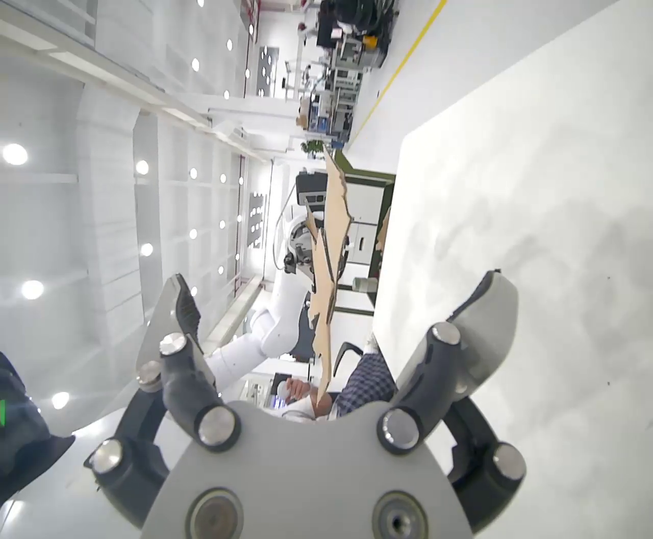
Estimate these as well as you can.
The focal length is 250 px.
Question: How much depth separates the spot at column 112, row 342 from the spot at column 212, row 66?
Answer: Estimated 122 centimetres.

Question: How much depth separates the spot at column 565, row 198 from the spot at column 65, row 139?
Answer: Estimated 300 centimetres.

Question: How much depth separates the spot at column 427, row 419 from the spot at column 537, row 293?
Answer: Estimated 16 centimetres.

